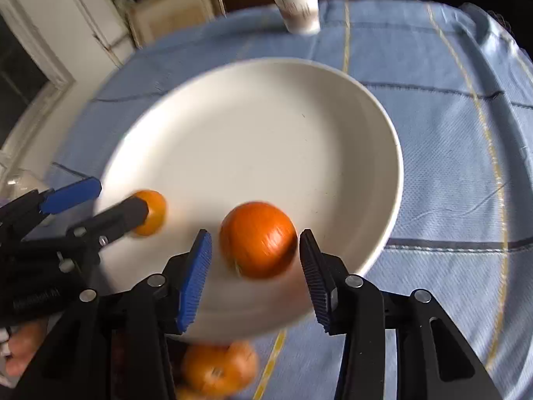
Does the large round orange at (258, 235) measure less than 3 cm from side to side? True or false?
false

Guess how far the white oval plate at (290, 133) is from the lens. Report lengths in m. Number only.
0.211

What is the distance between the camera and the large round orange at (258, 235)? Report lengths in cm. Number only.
11.6

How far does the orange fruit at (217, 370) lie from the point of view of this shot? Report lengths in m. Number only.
0.097

